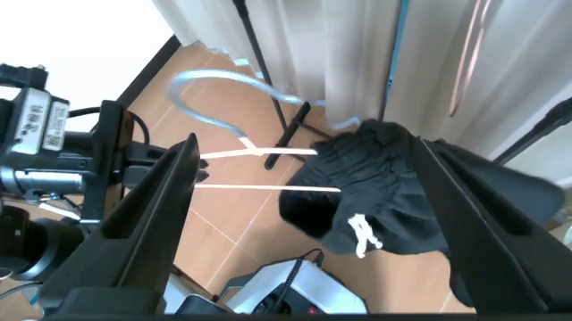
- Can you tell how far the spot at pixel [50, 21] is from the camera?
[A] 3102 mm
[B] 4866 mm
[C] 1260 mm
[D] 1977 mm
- C
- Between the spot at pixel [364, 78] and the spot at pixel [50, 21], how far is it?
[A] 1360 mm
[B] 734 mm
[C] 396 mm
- A
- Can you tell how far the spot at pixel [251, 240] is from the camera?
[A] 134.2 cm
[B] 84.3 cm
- A
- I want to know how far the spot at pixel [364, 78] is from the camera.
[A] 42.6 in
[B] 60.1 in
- A
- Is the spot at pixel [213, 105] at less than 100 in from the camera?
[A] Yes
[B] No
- A
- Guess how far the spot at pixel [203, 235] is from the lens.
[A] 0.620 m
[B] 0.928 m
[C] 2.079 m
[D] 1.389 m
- D
